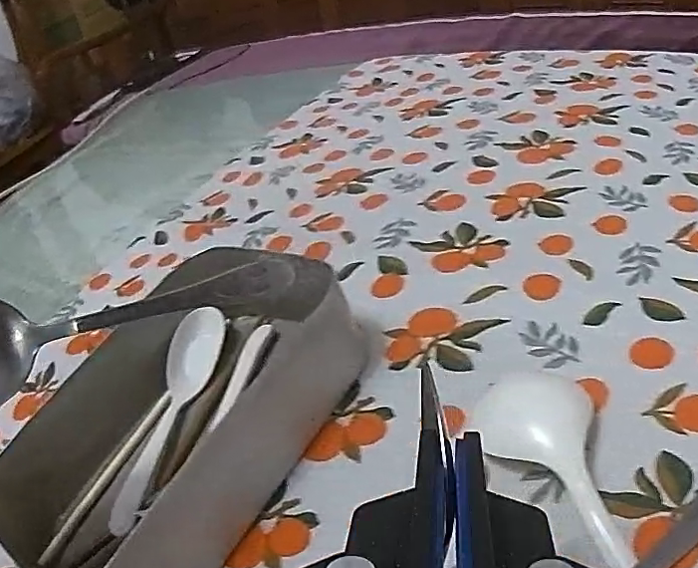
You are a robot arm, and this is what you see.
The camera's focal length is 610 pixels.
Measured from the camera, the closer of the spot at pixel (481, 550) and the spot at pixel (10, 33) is the spot at pixel (481, 550).
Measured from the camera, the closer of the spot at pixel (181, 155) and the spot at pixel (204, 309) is the spot at pixel (204, 309).
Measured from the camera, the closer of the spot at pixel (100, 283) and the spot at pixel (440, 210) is the spot at pixel (440, 210).
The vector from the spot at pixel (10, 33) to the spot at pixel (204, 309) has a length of 2208 millimetres.
